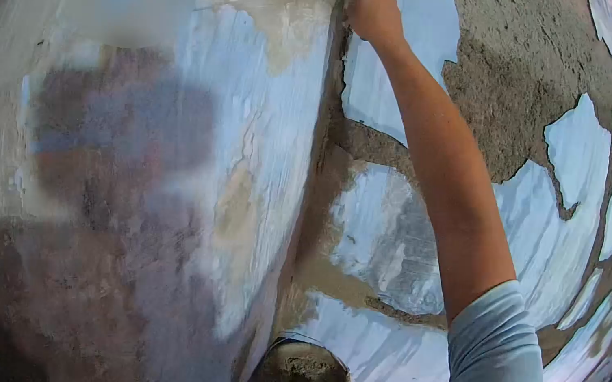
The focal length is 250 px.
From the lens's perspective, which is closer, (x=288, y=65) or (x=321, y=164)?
(x=288, y=65)

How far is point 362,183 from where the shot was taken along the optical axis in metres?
0.503

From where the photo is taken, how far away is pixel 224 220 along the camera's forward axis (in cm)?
20.8

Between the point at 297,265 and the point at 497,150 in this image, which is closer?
the point at 497,150

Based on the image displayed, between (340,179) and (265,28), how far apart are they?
375 millimetres

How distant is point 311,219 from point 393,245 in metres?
0.194

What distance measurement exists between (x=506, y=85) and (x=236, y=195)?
566 millimetres

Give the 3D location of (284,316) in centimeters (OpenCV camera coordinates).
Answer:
(-6.1, 35.9, 64.8)

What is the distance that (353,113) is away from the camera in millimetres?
471

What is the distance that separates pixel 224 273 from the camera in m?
0.243

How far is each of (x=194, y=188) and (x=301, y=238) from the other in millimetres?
433

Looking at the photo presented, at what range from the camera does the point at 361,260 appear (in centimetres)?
54.8

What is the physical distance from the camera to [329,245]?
22.08 inches

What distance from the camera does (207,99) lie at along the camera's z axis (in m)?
0.139

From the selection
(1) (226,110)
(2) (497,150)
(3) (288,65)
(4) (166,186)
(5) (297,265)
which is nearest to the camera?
(4) (166,186)

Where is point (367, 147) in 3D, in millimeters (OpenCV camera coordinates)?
(124, -87, 486)

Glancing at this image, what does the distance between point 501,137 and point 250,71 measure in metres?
0.506

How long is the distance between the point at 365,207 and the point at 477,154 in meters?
0.307

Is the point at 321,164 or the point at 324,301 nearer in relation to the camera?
the point at 321,164

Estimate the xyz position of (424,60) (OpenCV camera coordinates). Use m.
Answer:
(0.242, -0.262, 0.412)

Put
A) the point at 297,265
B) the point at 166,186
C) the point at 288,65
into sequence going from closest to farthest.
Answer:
the point at 166,186
the point at 288,65
the point at 297,265

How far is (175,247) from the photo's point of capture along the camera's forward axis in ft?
0.482

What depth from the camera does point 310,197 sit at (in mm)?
542
